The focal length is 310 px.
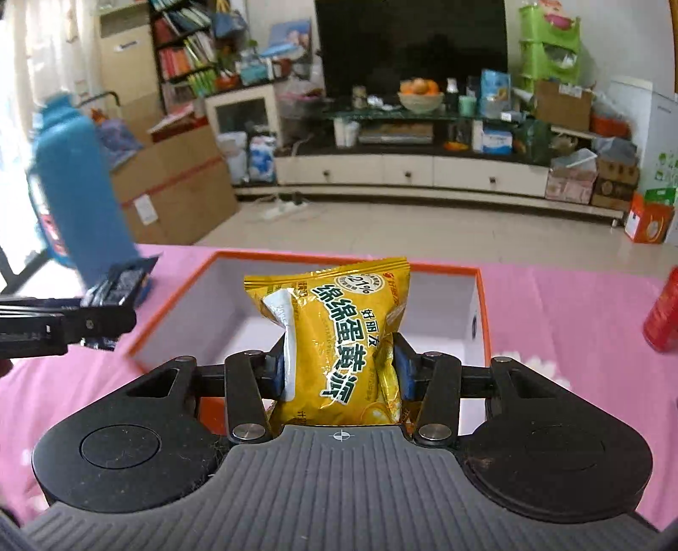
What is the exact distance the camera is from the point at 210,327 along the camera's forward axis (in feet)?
1.098

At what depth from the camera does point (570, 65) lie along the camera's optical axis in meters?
1.115

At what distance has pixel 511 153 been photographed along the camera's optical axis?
126.7 centimetres

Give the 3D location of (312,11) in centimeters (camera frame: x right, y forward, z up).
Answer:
(-21.7, 159.0, 168.9)

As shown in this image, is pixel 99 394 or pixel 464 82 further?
pixel 464 82

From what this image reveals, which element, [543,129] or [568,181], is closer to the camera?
[543,129]

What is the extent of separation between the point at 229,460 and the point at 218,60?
221.6 cm

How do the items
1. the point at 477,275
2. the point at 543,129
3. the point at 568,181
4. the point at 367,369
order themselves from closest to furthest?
the point at 367,369, the point at 477,275, the point at 543,129, the point at 568,181

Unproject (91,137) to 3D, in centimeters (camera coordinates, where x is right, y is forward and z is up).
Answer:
(-36.8, 31.8, 18.6)

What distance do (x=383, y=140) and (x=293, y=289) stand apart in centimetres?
147.5

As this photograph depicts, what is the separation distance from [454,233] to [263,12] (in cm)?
196.2

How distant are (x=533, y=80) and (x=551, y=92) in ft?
0.716

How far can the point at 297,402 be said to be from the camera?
10.1cm

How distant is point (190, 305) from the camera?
30.7 centimetres

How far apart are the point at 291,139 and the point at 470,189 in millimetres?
1001

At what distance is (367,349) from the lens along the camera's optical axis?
112mm

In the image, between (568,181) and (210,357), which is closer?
(210,357)

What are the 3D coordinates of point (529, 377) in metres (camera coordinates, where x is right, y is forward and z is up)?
(0.052, 0.075, -0.032)

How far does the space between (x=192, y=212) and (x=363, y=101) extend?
3.343 feet

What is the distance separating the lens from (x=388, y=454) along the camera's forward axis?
5.2cm

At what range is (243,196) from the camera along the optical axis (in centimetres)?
180.9

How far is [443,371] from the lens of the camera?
0.085 meters

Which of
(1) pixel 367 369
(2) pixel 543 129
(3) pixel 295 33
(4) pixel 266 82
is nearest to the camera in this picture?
(1) pixel 367 369
